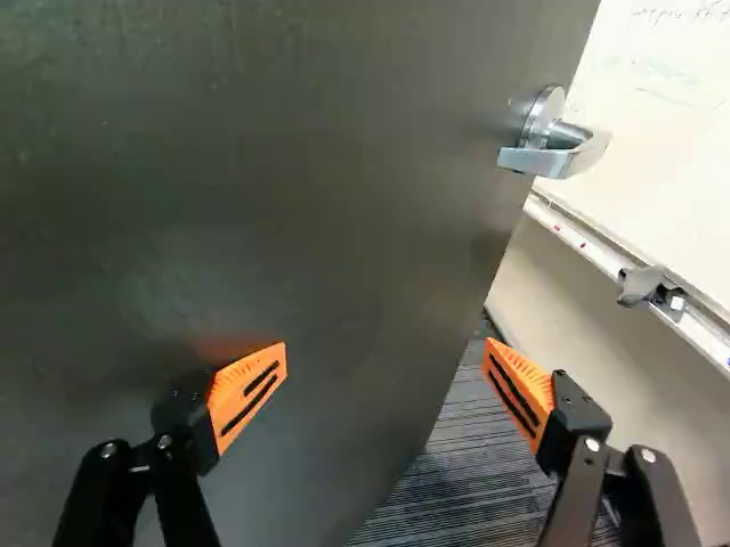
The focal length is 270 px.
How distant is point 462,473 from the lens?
2.884 ft

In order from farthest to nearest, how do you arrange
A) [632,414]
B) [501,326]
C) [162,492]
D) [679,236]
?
[501,326] > [632,414] > [679,236] > [162,492]

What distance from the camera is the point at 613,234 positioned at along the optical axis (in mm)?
705

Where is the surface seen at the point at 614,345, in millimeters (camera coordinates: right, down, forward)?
(742, 185, 824)

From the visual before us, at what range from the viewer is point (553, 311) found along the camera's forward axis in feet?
3.489

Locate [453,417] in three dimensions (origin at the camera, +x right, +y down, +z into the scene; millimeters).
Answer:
(296, 499, 1020)

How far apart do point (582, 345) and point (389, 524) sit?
0.853 metres

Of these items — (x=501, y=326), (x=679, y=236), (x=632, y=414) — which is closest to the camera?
(x=679, y=236)

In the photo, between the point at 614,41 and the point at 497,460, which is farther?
the point at 497,460

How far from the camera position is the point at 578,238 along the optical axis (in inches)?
30.28

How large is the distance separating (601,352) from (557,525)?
105.1 centimetres

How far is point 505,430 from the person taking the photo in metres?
0.992

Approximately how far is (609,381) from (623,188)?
0.586 meters

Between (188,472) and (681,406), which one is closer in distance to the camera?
(188,472)

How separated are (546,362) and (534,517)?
0.538m

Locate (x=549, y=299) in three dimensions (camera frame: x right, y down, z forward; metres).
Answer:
(0.705, 0.052, 1.088)

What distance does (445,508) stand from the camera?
801 millimetres

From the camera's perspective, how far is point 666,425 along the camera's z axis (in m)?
0.679

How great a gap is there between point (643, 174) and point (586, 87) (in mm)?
340

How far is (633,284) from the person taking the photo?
0.572m

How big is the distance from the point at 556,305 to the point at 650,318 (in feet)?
1.104

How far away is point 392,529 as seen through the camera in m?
0.761
